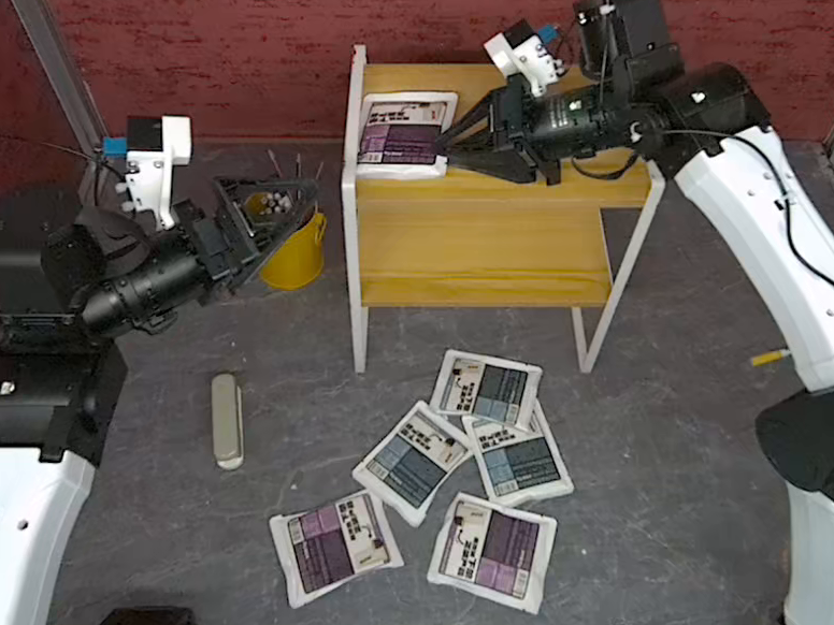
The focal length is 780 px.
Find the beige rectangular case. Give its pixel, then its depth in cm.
(229, 406), 91.2 cm
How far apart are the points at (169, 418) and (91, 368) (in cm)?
48.3
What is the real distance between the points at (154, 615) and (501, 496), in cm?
37.5
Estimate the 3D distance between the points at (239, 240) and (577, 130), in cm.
29.0
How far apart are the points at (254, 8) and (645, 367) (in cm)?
70.8
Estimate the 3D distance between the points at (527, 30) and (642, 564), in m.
0.578
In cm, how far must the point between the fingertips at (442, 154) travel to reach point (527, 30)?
13.9
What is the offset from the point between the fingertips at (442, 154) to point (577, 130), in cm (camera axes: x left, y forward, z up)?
-11.2, -8.4, 1.3
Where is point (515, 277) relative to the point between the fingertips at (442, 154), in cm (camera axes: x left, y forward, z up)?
-8.4, 14.6, -12.7
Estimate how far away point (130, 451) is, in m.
0.915
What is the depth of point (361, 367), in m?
0.975
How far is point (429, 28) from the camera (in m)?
1.100
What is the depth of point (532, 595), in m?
0.810
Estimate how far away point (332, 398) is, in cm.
96.0
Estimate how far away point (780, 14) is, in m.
1.087
